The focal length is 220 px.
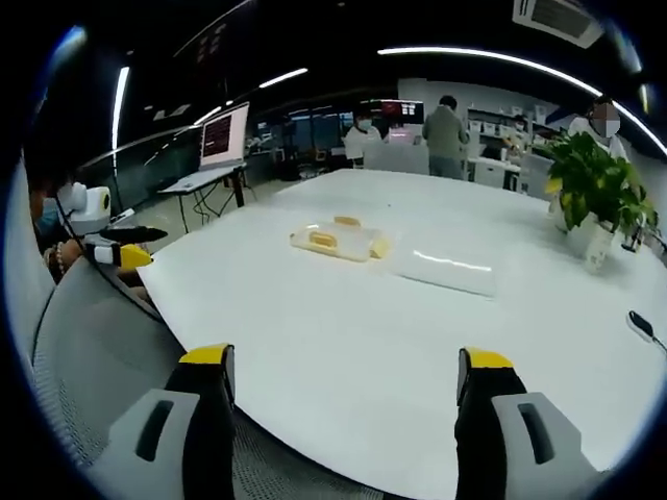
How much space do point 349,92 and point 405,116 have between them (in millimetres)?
2467

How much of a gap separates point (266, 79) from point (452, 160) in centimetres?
453.6

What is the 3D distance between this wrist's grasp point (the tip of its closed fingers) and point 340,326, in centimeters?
13.6

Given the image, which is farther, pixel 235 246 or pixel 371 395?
pixel 235 246

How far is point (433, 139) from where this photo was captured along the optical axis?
2.165 m

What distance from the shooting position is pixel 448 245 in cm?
41.3

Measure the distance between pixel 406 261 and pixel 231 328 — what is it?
0.296 meters

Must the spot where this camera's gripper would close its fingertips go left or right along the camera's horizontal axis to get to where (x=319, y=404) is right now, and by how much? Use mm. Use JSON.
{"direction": "left", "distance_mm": 32}

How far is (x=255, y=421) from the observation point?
0.500 ft

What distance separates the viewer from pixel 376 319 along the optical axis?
0.871ft

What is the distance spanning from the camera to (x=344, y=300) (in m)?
0.300

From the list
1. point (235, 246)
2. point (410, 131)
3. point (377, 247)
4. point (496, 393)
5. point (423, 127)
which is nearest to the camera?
point (496, 393)

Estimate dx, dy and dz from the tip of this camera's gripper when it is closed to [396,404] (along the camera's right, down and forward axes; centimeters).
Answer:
(4.0, 8.5, 3.8)

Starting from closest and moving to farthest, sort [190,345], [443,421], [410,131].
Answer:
1. [443,421]
2. [190,345]
3. [410,131]

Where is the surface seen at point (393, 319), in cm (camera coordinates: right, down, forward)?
(6.5, 8.2, 26.3)

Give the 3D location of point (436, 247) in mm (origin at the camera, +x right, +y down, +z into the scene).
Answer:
(188, -12, 410)

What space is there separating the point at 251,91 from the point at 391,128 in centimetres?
372.5

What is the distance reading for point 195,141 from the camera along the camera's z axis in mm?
3983

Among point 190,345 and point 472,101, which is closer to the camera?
point 190,345

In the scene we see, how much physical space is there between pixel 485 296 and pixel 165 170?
5.787m

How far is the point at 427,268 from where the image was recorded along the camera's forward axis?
35.1cm

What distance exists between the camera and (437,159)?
7.319 feet

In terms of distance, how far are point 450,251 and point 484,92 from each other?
556.4 centimetres

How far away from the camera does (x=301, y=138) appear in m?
4.778

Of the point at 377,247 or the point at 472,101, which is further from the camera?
the point at 472,101

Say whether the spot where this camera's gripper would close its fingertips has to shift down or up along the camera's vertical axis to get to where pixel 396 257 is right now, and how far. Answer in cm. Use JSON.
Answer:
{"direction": "up", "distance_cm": 4.8}

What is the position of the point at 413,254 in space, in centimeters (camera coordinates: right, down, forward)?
(13.1, 0.2, 39.0)
